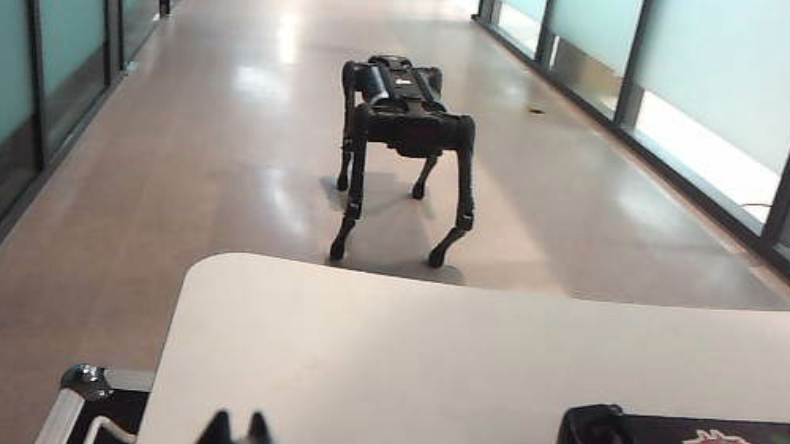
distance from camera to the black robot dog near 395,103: 1.965 m
